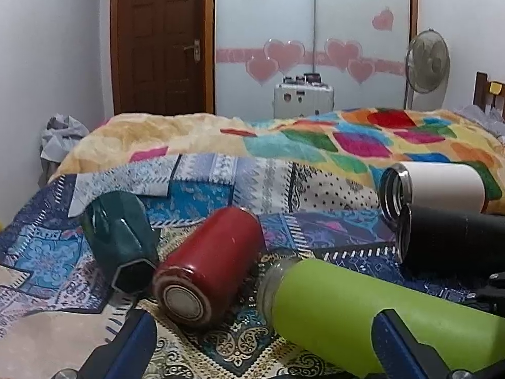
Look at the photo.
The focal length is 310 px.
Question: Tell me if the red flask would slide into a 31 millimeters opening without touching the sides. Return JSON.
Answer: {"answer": false}

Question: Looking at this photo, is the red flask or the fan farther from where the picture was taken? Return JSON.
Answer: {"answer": "fan"}

